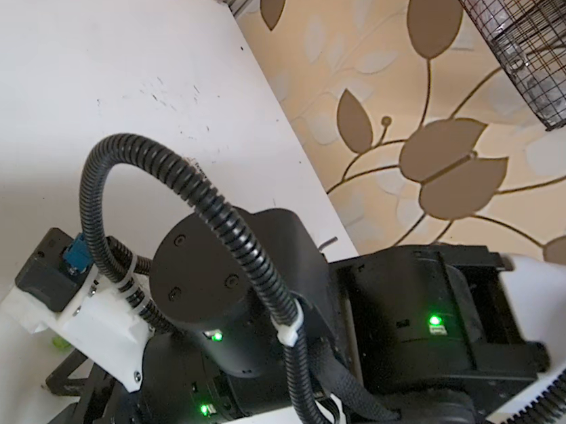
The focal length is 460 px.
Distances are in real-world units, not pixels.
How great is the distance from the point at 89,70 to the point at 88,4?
4.55 inches

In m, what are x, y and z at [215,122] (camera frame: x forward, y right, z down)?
(0.663, -0.103, -0.122)

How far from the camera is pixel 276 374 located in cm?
22.8

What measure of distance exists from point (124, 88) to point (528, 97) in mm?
488

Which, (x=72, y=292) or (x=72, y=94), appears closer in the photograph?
(x=72, y=292)

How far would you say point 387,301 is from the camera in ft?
0.80

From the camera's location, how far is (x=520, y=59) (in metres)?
0.63

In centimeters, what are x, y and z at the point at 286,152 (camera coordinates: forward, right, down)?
(78.4, -0.2, -9.2)

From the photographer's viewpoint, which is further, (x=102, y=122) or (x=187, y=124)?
(x=187, y=124)

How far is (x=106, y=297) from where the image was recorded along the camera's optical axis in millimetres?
237

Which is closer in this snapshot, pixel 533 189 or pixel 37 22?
pixel 37 22

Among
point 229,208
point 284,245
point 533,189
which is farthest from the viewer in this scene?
point 533,189

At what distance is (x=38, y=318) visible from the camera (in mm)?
227

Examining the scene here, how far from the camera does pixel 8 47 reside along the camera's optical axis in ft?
1.39

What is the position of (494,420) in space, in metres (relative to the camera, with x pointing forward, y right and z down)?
(0.235, 0.095, 0.092)

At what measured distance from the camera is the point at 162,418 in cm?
25.2

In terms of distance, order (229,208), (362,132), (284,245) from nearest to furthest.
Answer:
(229,208)
(284,245)
(362,132)

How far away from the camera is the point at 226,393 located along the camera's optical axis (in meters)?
0.24

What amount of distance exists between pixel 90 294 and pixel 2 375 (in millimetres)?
134

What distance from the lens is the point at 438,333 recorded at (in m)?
0.23

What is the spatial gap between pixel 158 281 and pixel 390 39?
73.1 centimetres

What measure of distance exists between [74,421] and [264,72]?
809mm

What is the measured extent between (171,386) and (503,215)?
2.167ft
